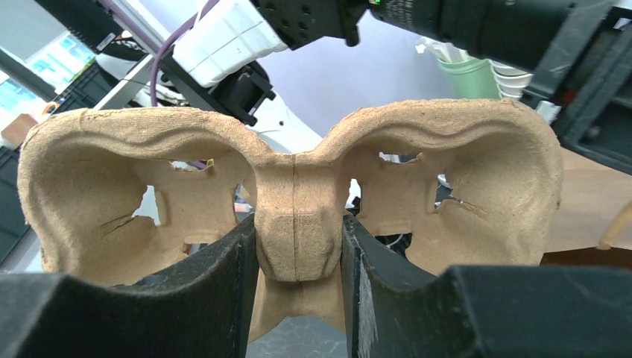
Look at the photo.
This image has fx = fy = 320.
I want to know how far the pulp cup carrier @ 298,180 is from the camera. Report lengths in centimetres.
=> 11.8
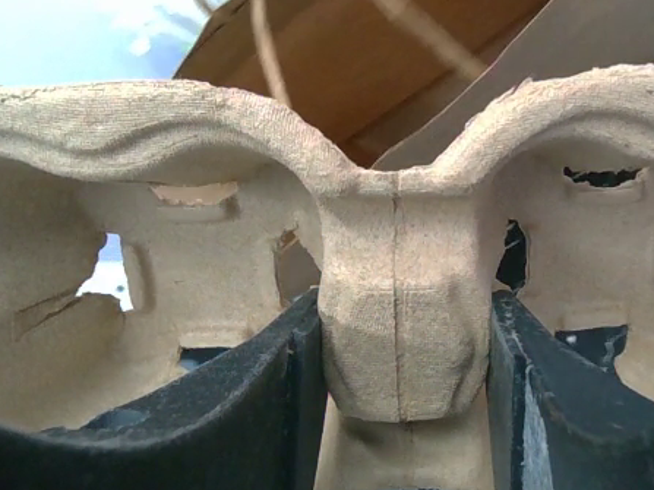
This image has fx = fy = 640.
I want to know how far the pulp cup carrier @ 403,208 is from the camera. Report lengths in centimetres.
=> 11.5
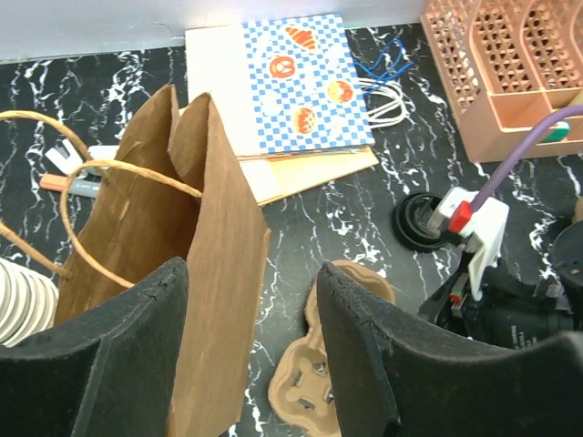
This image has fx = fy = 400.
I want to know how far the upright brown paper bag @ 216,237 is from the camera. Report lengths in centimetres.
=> 29.0
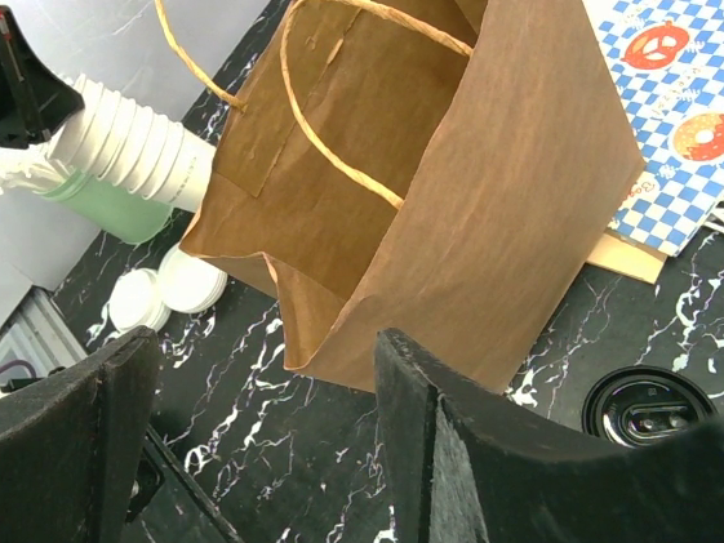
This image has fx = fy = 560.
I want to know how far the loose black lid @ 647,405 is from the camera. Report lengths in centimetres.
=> 44.0
